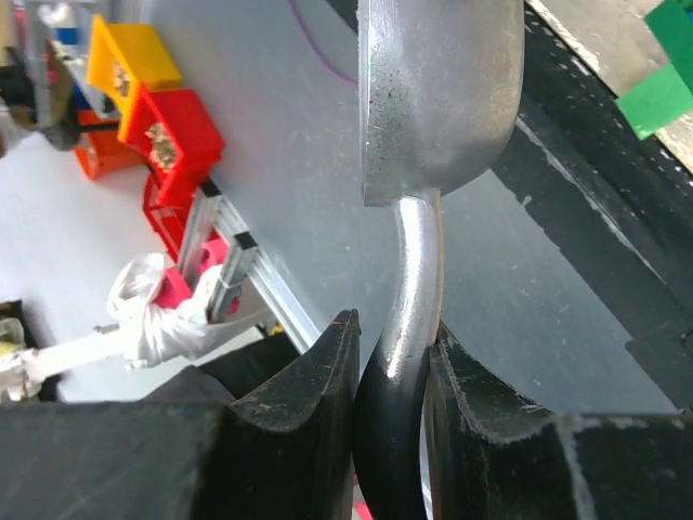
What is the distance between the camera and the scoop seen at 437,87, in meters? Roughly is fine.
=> Approximately 0.10 metres.
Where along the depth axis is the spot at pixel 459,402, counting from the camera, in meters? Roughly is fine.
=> It's roughly 0.08 metres from the lens.
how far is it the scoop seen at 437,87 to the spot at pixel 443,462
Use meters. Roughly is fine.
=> roughly 0.08 metres
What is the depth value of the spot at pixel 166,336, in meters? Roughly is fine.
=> Depth: 0.92 metres.
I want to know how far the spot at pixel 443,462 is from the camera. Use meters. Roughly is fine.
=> About 0.09 metres from the camera.
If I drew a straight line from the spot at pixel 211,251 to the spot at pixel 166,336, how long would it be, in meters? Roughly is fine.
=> It comes to 0.20 metres.
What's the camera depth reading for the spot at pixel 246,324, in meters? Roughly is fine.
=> I'd say 1.00 metres.
